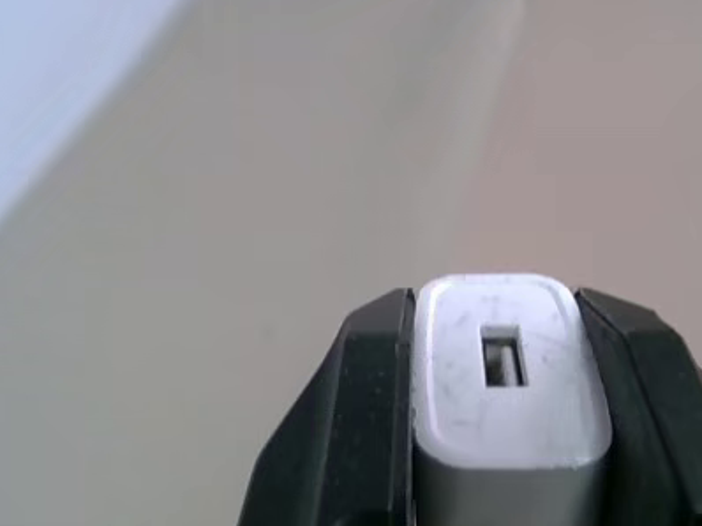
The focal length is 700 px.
The white charger at (505, 412) appears at a camera distance of 0.07 m.
Comparing the spot at (609, 486) and the spot at (46, 143), the smaller distance from the camera belongs to the spot at (609, 486).
The z-distance from the camera to the spot at (406, 338) is 0.08 m.
The spot at (251, 507) has a depth from the camera of 0.06 m.
The distance between the lens and the spot at (570, 357) is 0.08 m.
The depth of the spot at (450, 408) is 0.07 m.
The real-world distance between the spot at (251, 507) and the spot at (609, 486) is approximately 0.04 m.
The image puts the spot at (471, 466) at a depth of 0.07 m.
